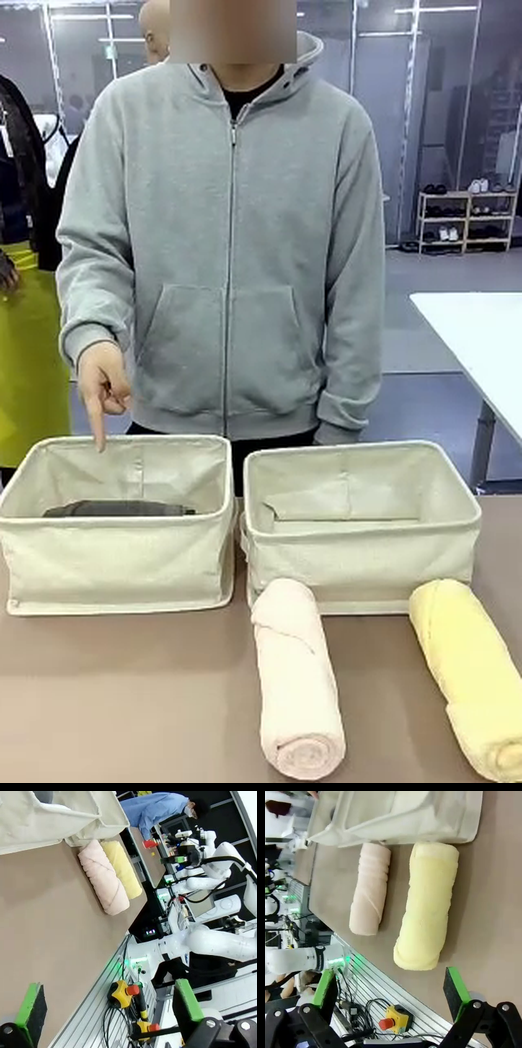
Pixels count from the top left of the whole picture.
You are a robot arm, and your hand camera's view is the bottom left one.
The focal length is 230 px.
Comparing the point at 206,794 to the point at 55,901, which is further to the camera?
the point at 206,794

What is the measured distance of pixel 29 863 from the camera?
1.410 ft

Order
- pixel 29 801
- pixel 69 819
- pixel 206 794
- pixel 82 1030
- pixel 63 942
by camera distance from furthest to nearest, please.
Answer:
pixel 206 794
pixel 82 1030
pixel 63 942
pixel 69 819
pixel 29 801

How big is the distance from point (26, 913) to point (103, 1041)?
0.52 meters

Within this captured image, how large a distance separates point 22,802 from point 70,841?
1.099ft

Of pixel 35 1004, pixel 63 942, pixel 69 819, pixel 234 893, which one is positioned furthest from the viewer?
pixel 234 893

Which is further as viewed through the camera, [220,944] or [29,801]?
[220,944]

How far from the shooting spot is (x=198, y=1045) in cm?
8.3

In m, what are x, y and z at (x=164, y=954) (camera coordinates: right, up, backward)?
(0.167, -0.159, -1.041)

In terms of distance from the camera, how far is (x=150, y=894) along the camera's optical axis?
6.676ft

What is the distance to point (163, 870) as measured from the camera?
9.139 feet

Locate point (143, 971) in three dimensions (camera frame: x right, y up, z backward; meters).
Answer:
(0.074, -0.241, -1.063)

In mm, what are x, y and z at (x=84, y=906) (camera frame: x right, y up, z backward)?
(-111, 34, -576)

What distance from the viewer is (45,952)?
1.299ft

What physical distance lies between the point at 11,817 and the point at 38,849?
7.27 inches

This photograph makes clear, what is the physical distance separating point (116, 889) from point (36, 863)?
249mm

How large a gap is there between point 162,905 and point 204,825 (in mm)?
2696

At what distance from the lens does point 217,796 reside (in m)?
3.64

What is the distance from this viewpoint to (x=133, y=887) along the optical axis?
80.3 centimetres

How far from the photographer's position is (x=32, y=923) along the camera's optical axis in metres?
0.39

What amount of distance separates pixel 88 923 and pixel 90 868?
157 millimetres

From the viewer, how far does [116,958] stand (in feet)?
3.20

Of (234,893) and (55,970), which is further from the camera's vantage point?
(234,893)
